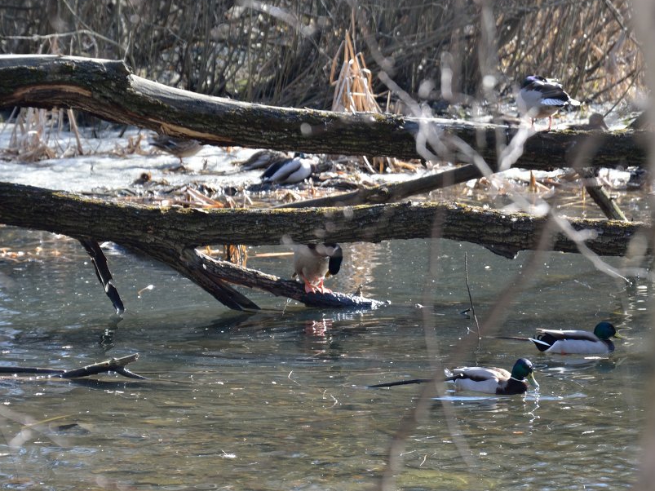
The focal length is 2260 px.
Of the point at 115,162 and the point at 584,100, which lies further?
the point at 584,100

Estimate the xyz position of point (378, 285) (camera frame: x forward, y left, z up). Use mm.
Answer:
(18151, -412, -324)

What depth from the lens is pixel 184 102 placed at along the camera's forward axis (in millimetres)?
12726

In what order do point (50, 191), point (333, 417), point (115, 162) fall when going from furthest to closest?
1. point (115, 162)
2. point (50, 191)
3. point (333, 417)

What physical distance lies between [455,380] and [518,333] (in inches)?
120

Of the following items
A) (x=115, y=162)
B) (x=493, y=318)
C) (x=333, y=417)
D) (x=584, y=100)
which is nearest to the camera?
(x=493, y=318)

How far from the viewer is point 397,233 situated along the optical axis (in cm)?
1464

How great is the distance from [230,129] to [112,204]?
1.45 m

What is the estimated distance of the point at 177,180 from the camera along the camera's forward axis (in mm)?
25850

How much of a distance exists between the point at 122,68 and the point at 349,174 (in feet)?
47.9

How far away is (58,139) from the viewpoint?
28008 mm

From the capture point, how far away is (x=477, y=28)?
31.8 meters

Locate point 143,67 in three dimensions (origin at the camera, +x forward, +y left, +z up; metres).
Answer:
(30.56, 2.49, 2.41)

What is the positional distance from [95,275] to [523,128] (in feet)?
32.3

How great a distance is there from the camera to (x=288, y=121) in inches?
516

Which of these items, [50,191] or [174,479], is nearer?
[174,479]

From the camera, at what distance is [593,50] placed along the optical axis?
106ft

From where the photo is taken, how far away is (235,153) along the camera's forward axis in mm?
28834

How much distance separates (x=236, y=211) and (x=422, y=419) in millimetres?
4040

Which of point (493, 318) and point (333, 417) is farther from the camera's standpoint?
point (333, 417)

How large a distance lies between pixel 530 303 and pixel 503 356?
118 inches

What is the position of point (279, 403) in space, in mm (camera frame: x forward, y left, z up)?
(11617, 247, -811)

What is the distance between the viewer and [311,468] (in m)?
9.45
